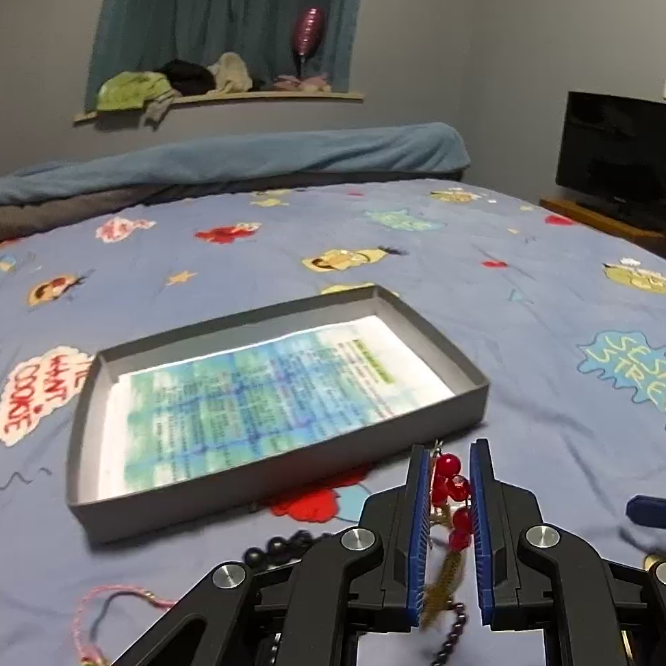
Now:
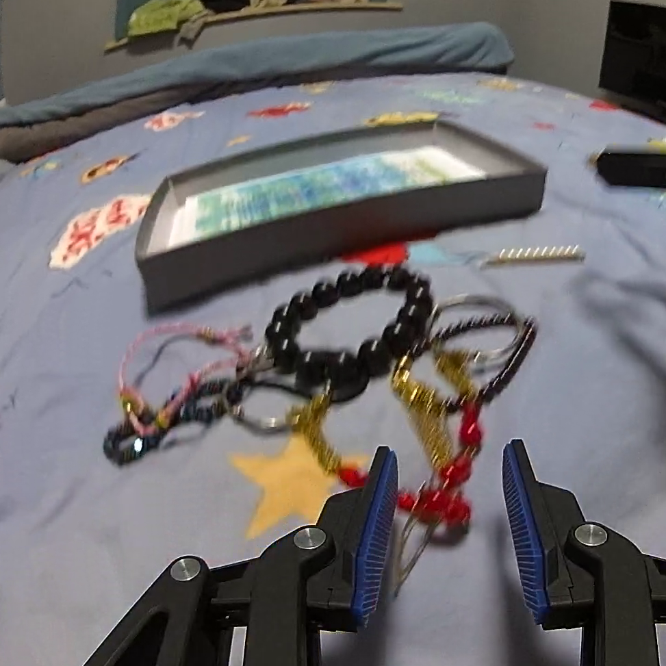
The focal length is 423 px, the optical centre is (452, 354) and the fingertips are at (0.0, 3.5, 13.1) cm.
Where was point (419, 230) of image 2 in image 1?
[351, 466]
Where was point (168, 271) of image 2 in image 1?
[100, 517]
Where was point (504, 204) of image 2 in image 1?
[442, 427]
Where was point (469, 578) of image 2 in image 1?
out of view
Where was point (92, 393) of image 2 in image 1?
[51, 636]
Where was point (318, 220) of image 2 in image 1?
[242, 479]
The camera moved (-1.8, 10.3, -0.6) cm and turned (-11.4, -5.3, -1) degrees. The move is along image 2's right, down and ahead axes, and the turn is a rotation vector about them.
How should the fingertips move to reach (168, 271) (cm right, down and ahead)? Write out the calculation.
Match in image 1: (100, 517)
Lens distortion: too large to triangulate
Estimated depth ≈ 20.2 cm
Right of the camera ≈ -16.6 cm
Down from the camera ≈ -4.8 cm
From the fingertips = (right, down, depth) - fingertips = (-16.6, -4.8, 20.2) - (0.0, 3.5, 13.1) = (-16.6, -8.3, 7.1) cm
Between the fingers? no
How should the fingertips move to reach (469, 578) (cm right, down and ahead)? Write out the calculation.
Match in image 1: out of view, so can't triangulate
Estimated depth ≈ 12.3 cm
Right of the camera ≈ 0.6 cm
Down from the camera ≈ 7.2 cm
From the fingertips = (right, down, depth) - fingertips = (0.6, 7.2, 12.3) - (0.0, 3.5, 13.1) = (0.6, 3.7, -0.8) cm
Between the fingers? no
